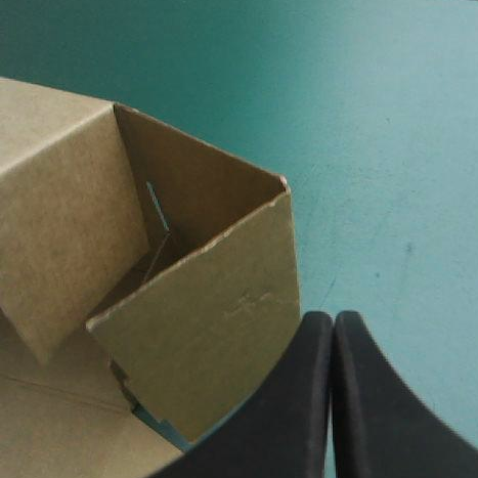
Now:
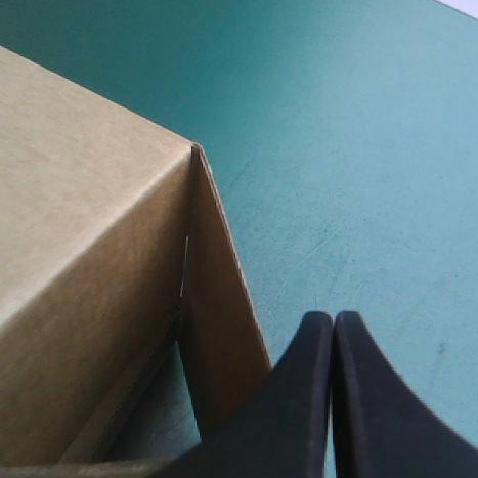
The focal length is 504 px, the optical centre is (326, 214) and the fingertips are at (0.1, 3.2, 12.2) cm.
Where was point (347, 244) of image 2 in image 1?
[316, 186]
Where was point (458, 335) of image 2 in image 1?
[421, 235]
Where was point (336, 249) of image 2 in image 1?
[307, 192]
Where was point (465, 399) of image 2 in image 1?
[435, 281]
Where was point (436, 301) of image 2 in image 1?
[399, 214]
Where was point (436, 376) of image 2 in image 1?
[407, 268]
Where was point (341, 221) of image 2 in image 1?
[308, 171]
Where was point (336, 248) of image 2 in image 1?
[307, 191]
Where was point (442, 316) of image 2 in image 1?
[406, 224]
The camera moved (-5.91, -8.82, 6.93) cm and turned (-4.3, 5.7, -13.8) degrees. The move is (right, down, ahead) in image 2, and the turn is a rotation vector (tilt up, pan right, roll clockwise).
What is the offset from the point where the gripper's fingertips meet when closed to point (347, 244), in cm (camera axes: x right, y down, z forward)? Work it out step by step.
Match in image 1: (316, 186)
Lens distortion: small
Corrected for the turn = (316, 186) rotated by (4.3, -5.7, 13.8) degrees = (277, 140)
Parallax in y = 140 - 244 = -104 px
Pixels from centre = 140 - 214 = -74 px
Depth = (focal length * move down - pixels from centre * move ahead) / parallax = (504 * (-8.82) - (-74) * 6.93) / (-104) = (-4445.28 - (-512.82)) / (-104) = -3932.46 / (-104) = 37.8 cm
Right of the camera = (x - centre x) * depth / focal length = (347 - 326) * 37.8 / 504 = 1.6 cm
Down from the camera = (y - centre y) * depth / focal length = (244 - 214) * 37.8 / 504 = 2.2 cm
Offset = (right, down, depth) - fingertips = (1.6, 2.2, 37.8) - (0.1, 3.2, 12.2) = (1.5, -1.0, 25.6) cm
If I closed now, would that point be between the fingertips? no
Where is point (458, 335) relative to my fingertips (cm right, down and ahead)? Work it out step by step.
Match in image 1: (421, 235)
Lens distortion: small
Corrected for the turn = (421, 235) rotated by (4.3, -5.7, 13.8) degrees = (367, 213)
Parallax in y = 213 - 335 = -122 px
Pixels from centre = 213 - 214 = -1 px
Depth = (focal length * move down - pixels from centre * move ahead) / parallax = (504 * (-8.82) - (-1) * 6.93) / (-122) = (-4445.28 - (-6.93)) / (-122) = -4438.35 / (-122) = 36.4 cm
Right of the camera ~ 9.4 cm
Down from the camera ~ 8.6 cm
Offset = (right, down, depth) - fingertips = (9.4, 8.6, 36.4) - (0.1, 3.2, 12.2) = (9.3, 5.4, 24.2) cm
If I closed now, would that point be between the fingertips? no
